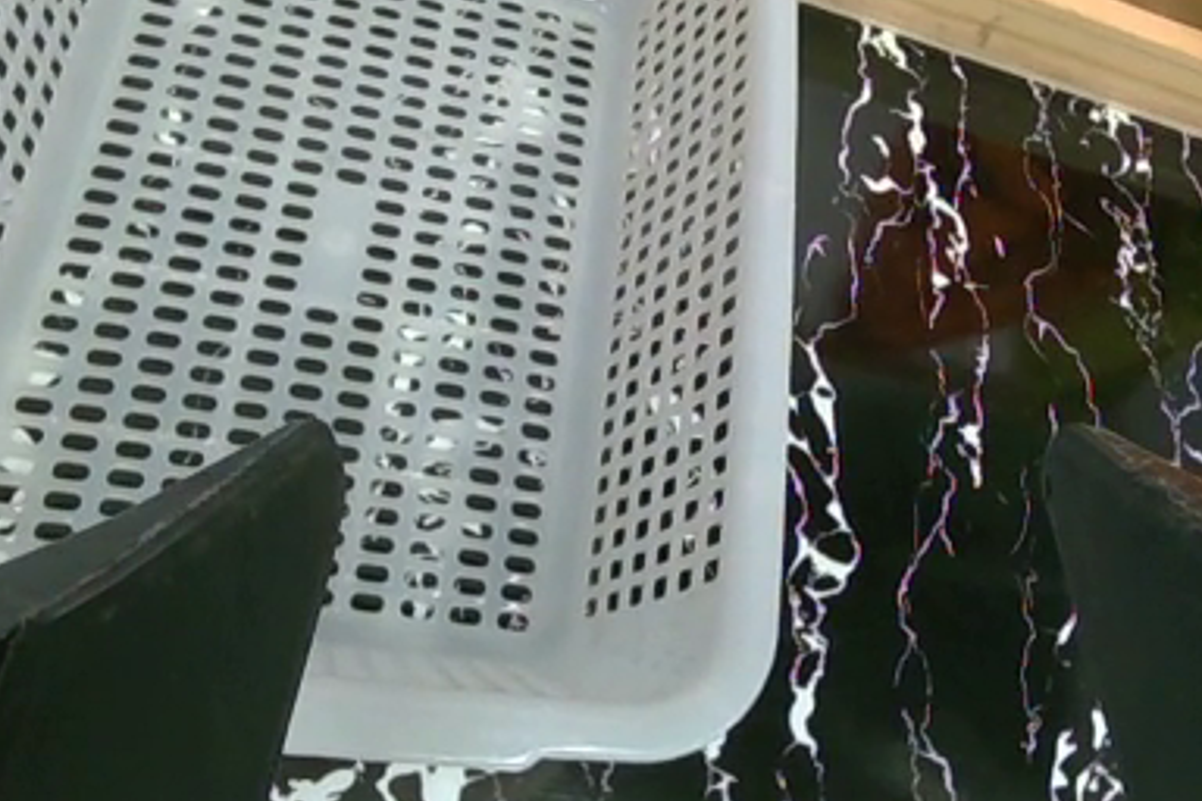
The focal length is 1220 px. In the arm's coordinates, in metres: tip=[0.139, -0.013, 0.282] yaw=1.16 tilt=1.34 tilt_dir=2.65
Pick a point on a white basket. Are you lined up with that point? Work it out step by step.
White basket: at (308, 35)
Where the gripper would land if it went straight down: (413, 716)
Error right in the picture ~ -0.069 m
Error up in the picture ~ 0.246 m
Picture right, in the arm's axes = (cos(yaw), sin(yaw)) = (cos(1.16), sin(1.16)) = (0.399, 0.917)
Picture up, in the arm's axes = (-sin(yaw), cos(yaw)) = (-0.917, 0.399)
Move = error right * picture right + error up * picture up = -0.069 * (0.399, 0.917) + 0.246 * (-0.917, 0.399) = (-0.253, 0.035) m
New position = tip + move = (0.139, -0.013) + (-0.253, 0.035) = (-0.114, 0.022) m
Length of the move = sqrt((-0.253)**2 + 0.035**2) = 0.255 m
Lined up (within 0.02 m)? 0.255 >= 0.02, so no
